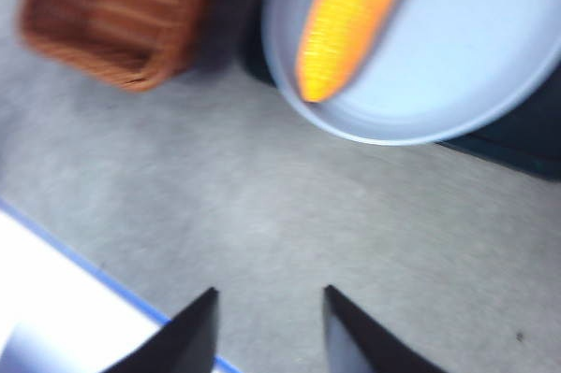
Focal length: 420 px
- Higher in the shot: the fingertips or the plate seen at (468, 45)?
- the plate seen at (468, 45)
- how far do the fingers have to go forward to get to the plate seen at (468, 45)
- 19.6 cm
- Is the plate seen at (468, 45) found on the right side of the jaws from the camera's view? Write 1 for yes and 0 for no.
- 1
